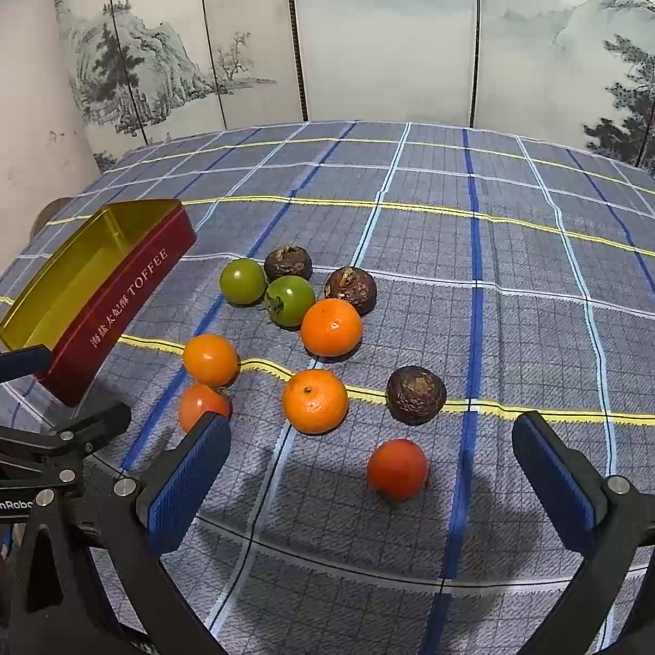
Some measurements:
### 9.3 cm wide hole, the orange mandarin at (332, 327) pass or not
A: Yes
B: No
A

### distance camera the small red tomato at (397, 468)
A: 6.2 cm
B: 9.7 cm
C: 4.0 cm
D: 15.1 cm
D

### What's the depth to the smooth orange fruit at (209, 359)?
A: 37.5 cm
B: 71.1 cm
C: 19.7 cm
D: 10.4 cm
C

